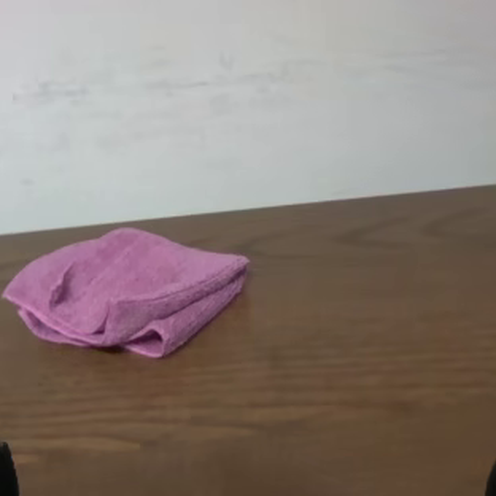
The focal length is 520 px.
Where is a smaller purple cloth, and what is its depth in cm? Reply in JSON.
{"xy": [155, 298], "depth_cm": 39.7}
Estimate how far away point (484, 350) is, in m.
0.38
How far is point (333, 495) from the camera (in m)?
0.28
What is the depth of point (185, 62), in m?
0.58
